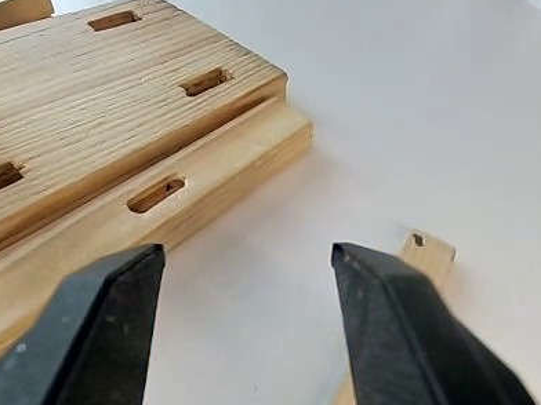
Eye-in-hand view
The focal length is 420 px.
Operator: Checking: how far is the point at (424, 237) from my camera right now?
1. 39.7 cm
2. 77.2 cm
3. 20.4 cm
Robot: 3
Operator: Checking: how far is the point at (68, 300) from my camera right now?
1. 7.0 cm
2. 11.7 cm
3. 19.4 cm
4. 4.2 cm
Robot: 1
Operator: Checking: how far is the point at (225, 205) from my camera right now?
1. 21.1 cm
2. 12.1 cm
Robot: 1
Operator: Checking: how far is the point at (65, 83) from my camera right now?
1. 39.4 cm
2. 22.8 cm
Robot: 2
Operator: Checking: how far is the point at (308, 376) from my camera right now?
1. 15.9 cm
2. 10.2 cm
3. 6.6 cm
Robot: 1
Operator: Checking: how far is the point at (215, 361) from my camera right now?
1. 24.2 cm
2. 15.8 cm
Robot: 2
